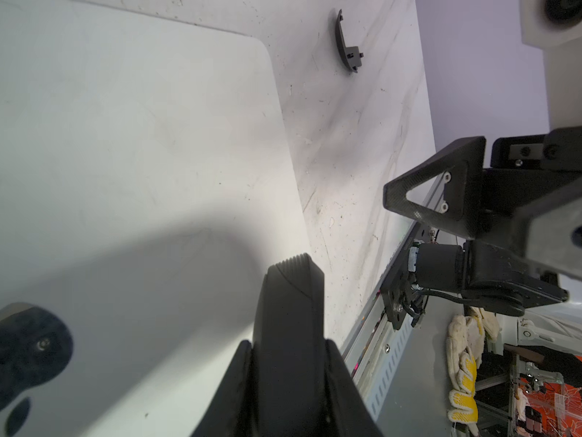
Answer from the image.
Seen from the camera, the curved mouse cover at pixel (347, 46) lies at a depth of 25.8 cm.
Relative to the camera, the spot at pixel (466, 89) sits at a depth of 48.6 cm.
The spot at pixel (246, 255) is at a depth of 14.6 cm.
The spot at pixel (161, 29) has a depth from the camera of 11.2 cm.
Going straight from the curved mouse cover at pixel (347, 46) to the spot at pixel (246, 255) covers 23.8 cm.
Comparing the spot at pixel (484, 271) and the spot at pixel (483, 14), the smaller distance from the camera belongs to the spot at pixel (484, 271).
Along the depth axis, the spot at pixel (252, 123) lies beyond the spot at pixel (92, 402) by 5.6 cm.
